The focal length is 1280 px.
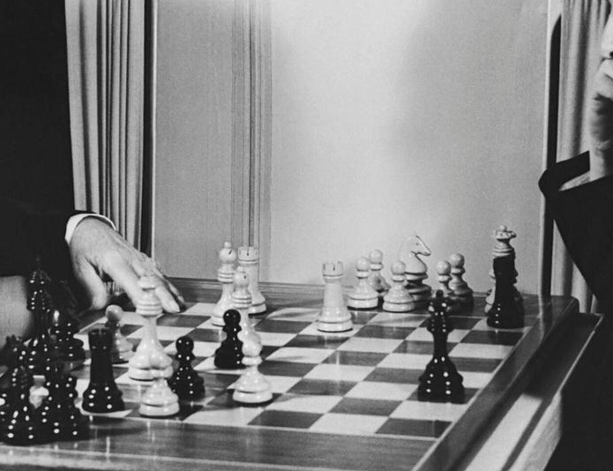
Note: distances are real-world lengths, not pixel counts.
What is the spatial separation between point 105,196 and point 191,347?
7.23ft

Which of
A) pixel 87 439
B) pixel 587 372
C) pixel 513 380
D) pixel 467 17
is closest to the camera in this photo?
pixel 87 439

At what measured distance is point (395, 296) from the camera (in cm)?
312

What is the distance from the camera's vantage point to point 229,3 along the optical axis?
14.6 ft

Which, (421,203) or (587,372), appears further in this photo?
(421,203)

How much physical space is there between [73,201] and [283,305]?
1598 millimetres

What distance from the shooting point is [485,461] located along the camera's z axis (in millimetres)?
2034

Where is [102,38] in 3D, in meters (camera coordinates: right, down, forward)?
(-0.70, -0.67, 4.35)

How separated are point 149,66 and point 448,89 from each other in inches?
41.2

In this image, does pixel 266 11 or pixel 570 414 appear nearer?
pixel 570 414

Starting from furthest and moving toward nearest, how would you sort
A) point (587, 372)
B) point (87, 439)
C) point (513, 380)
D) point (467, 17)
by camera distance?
point (467, 17), point (587, 372), point (513, 380), point (87, 439)

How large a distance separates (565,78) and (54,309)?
201cm

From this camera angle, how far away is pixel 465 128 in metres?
4.35

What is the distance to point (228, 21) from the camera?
4.45m

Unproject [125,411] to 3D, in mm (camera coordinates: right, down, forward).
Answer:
(-309, 300, 2204)

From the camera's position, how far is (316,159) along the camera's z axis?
4.48 meters

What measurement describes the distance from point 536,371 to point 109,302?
43.9 inches

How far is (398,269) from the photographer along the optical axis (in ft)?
10.3

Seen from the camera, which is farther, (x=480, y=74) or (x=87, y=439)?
(x=480, y=74)

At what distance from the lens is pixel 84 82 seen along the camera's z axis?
4.42 metres

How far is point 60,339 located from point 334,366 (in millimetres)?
547

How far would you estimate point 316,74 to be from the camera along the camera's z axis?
4.43 metres

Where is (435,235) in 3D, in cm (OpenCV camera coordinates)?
(44, 0, 443)
